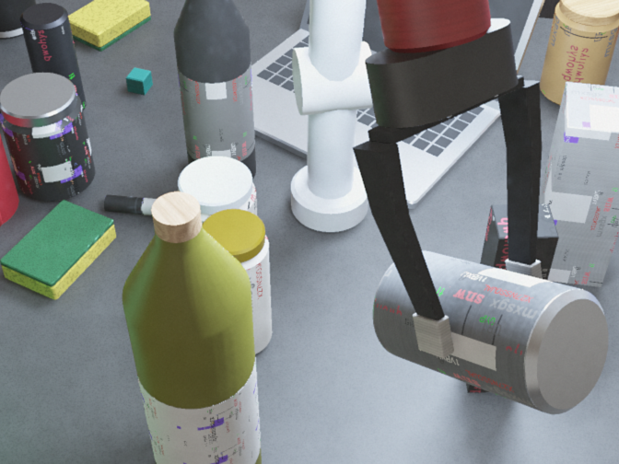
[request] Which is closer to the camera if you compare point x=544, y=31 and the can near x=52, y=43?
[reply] the can near x=52, y=43
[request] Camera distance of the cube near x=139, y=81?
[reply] 117.9 centimeters
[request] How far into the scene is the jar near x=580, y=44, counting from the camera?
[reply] 110.9 centimeters
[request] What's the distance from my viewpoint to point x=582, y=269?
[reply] 95.8 centimeters
